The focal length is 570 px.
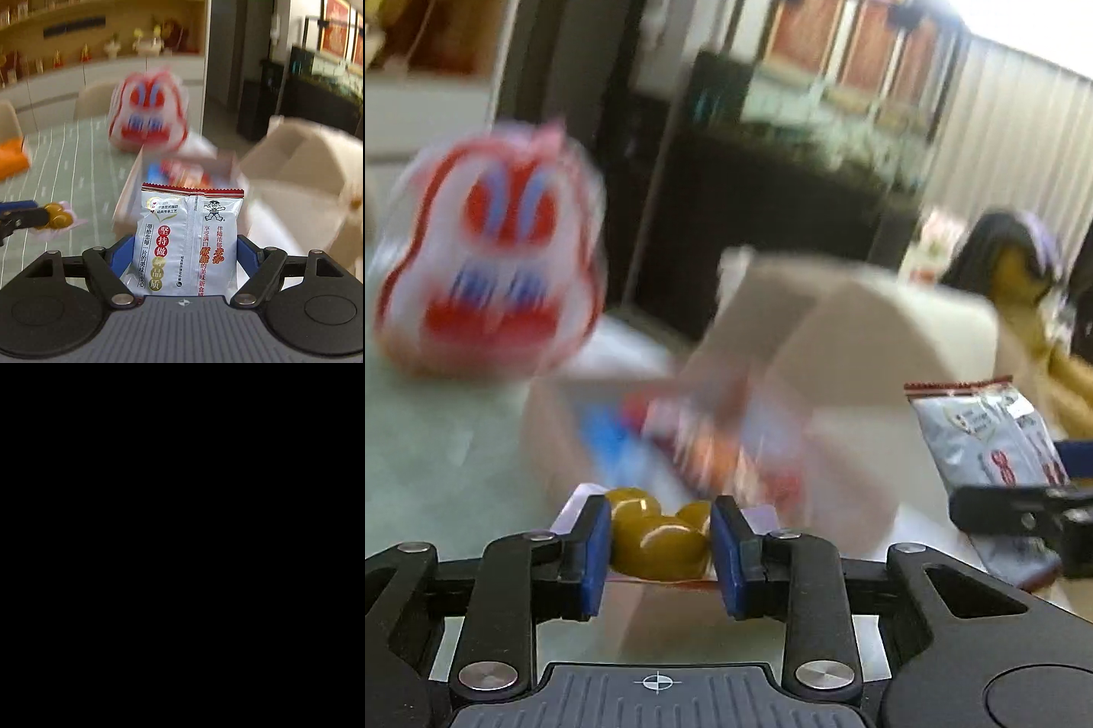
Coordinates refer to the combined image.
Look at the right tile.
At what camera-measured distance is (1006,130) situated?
376.1cm

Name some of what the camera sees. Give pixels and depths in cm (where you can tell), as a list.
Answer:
- large red-and-white snack bag (494, 265): 41.8 cm
- open white box (570, 433)

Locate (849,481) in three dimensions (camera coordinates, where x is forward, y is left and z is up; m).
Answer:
(0.405, -0.090, -0.085)

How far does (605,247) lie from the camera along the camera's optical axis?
2.38 metres

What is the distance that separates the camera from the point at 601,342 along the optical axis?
0.57 m

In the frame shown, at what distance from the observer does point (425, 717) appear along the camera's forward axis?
46mm

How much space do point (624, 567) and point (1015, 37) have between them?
180.19 inches

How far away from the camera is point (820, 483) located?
16.83 inches

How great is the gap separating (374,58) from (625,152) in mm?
1280

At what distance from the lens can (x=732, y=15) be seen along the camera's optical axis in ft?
7.29

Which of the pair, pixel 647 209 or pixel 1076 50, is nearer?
pixel 647 209

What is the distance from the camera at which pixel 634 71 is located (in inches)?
90.29

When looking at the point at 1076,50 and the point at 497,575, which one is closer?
the point at 497,575

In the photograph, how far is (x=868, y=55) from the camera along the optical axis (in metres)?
3.22

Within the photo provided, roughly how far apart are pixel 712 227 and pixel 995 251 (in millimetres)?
1127

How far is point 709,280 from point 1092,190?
3.27 meters

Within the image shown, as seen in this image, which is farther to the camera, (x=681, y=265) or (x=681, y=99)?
(x=681, y=265)

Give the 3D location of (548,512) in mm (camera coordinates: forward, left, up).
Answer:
(358, 119, -100)
